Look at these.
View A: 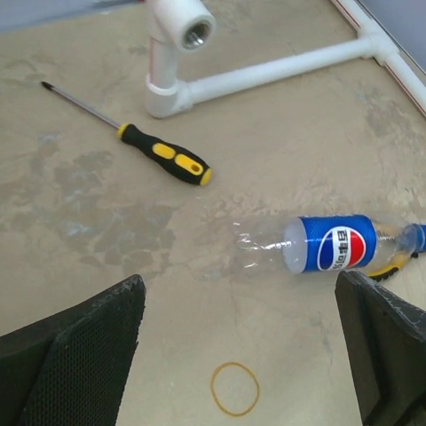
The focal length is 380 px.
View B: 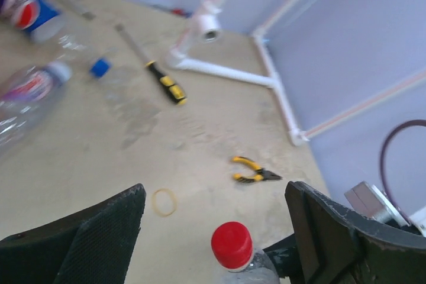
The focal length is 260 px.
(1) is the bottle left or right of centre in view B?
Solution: left
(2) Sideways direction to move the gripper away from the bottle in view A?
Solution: left
